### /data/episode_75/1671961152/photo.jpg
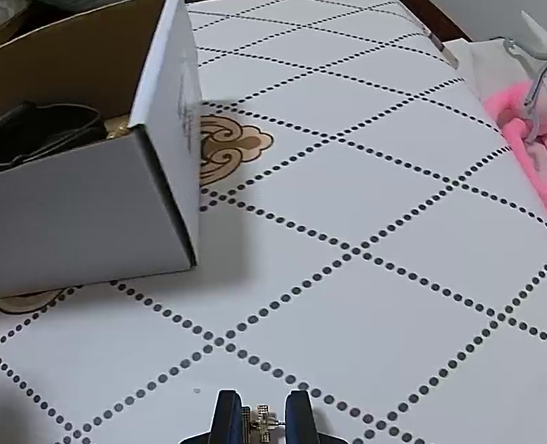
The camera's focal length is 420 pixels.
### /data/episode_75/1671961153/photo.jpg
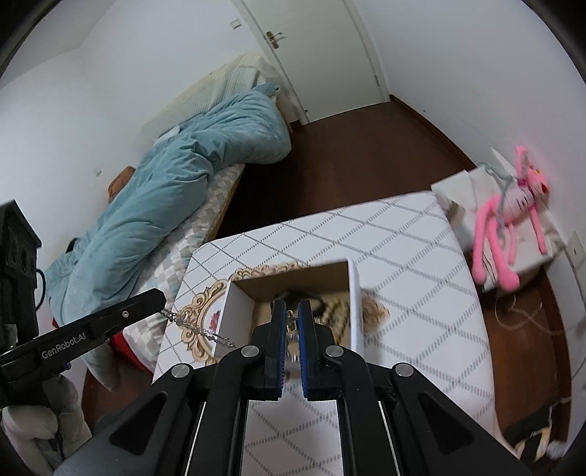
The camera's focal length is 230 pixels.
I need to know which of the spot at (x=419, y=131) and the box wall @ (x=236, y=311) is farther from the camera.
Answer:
the spot at (x=419, y=131)
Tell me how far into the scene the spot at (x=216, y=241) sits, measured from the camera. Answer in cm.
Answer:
about 53.5 cm
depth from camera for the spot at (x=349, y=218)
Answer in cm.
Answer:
about 40.2 cm
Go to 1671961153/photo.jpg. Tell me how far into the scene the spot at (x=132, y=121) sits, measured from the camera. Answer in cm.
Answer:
about 179.2 cm
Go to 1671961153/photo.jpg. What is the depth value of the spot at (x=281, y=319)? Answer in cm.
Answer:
about 10.2 cm
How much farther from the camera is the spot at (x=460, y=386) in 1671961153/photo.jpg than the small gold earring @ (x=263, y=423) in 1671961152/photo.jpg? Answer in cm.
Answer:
4.6 cm
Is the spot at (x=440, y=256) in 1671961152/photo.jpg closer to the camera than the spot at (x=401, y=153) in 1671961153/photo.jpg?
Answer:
yes
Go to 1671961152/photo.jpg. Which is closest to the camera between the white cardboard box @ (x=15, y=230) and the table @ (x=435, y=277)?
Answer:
the white cardboard box
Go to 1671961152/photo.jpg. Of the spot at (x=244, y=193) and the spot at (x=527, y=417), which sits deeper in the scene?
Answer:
the spot at (x=244, y=193)
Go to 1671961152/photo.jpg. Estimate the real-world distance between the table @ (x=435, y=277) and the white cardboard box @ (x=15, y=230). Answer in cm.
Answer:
about 15.7 cm
